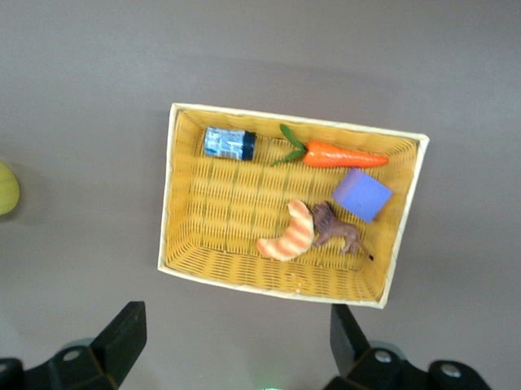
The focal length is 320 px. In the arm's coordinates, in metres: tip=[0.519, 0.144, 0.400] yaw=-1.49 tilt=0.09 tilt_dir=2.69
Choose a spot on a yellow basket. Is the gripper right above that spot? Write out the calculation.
Yellow basket: pixel (225, 203)
Going straight down, the gripper lands at: (264, 187)
Offset right in the picture ≈ -0.070 m
Offset up in the picture ≈ -0.029 m
Picture right, in the arm's axes = (cos(yaw), sin(yaw)) = (cos(-1.49), sin(-1.49)) = (0.081, -0.997)
Picture up, in the arm's axes = (-sin(yaw), cos(yaw)) = (0.997, 0.081)
Move = offset right × picture right + offset up × picture up = -0.070 × (0.081, -0.997) + (-0.029) × (0.997, 0.081) = (-0.035, 0.067) m
Target = tip + move = (0.519, 0.144) + (-0.035, 0.067) = (0.484, 0.211) m
Length of the move = √((-0.035)² + 0.067²) = 0.076 m
Lined up (within 0.02 m)? 0.076 ≥ 0.02, so no
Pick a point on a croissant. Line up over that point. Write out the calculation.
Croissant: pixel (285, 248)
Going straight down, the gripper lands at: (264, 187)
Offset right in the picture ≈ 0.036 m
Offset up in the picture ≈ -0.100 m
Picture right, in the arm's axes = (cos(yaw), sin(yaw)) = (cos(-1.49), sin(-1.49)) = (0.081, -0.997)
Picture up, in the arm's axes = (-sin(yaw), cos(yaw)) = (0.997, 0.081)
Move = offset right × picture right + offset up × picture up = 0.036 × (0.081, -0.997) + (-0.100) × (0.997, 0.081) = (-0.097, -0.044) m
Target = tip + move = (0.519, 0.144) + (-0.097, -0.044) = (0.422, 0.100) m
Length of the move = √((-0.097)² + (-0.044)²) = 0.107 m
Lined up to begin with (within 0.02 m)? 0.107 ≥ 0.02, so no
